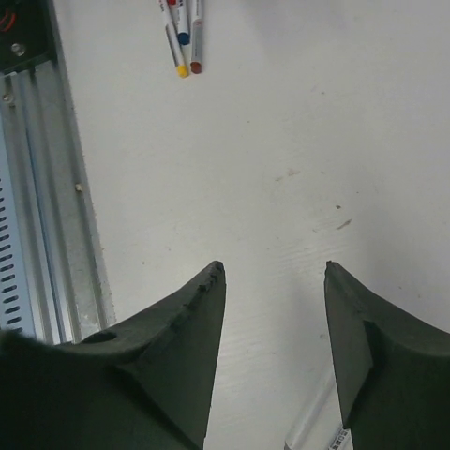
remaining stroke from the fingertips to the pen at (176, 52): 28.7 centimeters
left or right from the fingertips to the pen at (176, 52): left
